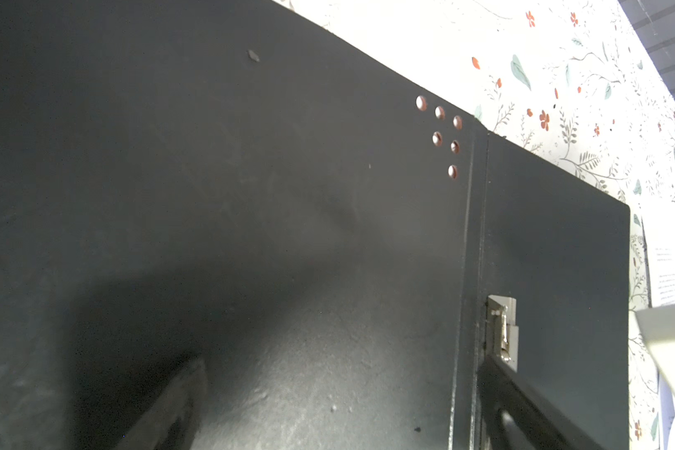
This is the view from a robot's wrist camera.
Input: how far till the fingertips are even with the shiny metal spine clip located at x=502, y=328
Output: The approach depth from the fingertips to the shiny metal spine clip located at x=502, y=328 is about 65 mm.
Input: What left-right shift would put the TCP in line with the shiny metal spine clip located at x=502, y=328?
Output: The left/right gap between the gripper fingers and the shiny metal spine clip located at x=502, y=328 measures 104 mm to the right.
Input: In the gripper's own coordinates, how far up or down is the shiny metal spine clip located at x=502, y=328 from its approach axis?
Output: The up/down move of the end effector in its own frame that lines it up with the shiny metal spine clip located at x=502, y=328 is 56 mm down.
